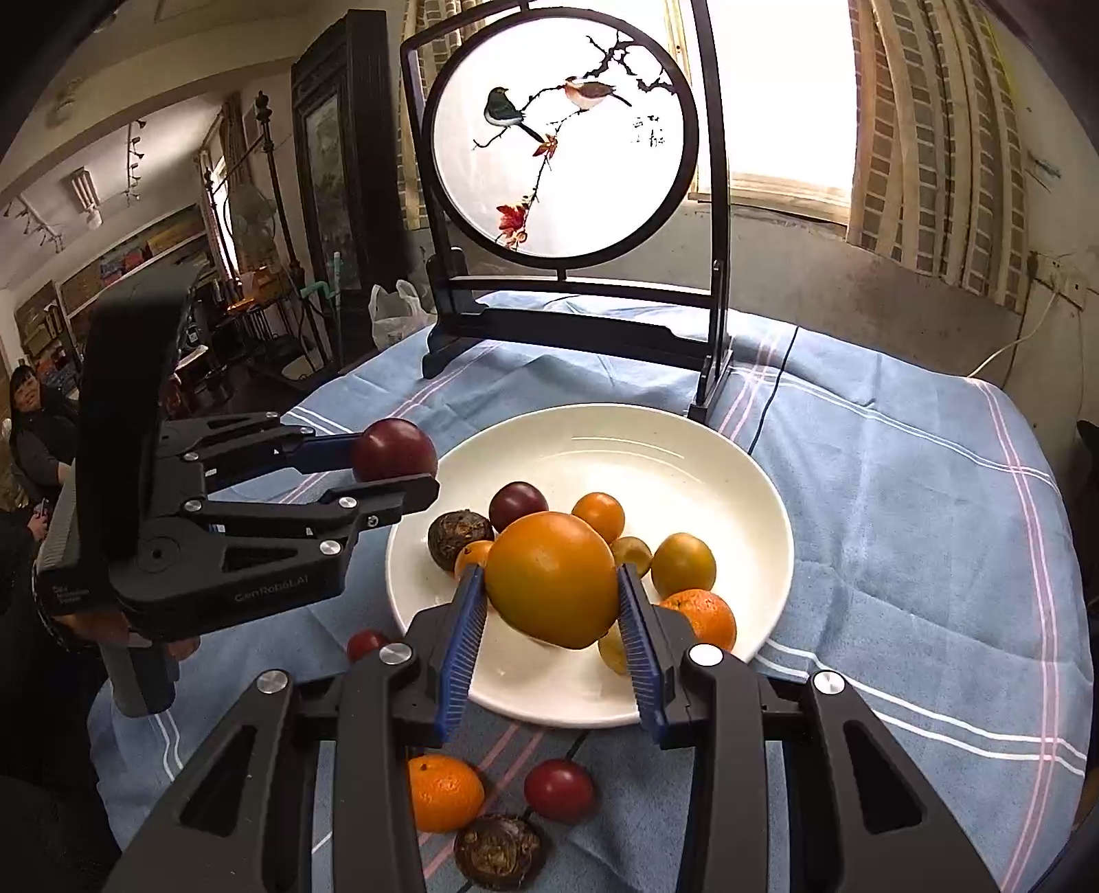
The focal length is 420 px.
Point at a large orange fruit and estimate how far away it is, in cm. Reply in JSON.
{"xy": [553, 580], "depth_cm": 10.5}
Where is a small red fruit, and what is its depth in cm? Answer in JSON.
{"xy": [558, 789], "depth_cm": 14.5}
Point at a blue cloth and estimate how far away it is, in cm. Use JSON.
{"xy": [893, 514], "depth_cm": 25.6}
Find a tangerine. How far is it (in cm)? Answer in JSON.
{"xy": [442, 789], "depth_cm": 14.0}
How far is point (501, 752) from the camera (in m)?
0.182
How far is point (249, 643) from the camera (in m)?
0.231
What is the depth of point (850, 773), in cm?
4.1
